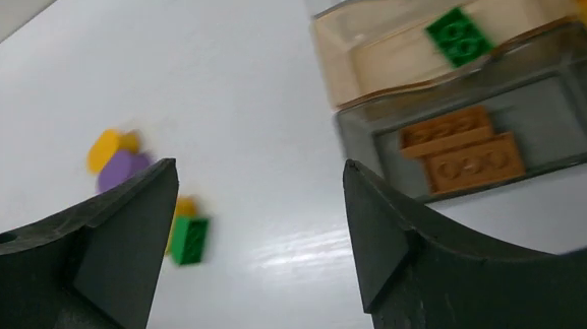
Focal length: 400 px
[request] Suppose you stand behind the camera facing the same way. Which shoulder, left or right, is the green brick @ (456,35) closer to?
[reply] right
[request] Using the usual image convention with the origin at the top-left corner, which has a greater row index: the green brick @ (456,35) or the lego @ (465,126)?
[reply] the lego
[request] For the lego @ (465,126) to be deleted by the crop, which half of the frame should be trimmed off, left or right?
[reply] right
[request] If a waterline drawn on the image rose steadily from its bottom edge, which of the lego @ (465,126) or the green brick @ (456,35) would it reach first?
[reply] the lego
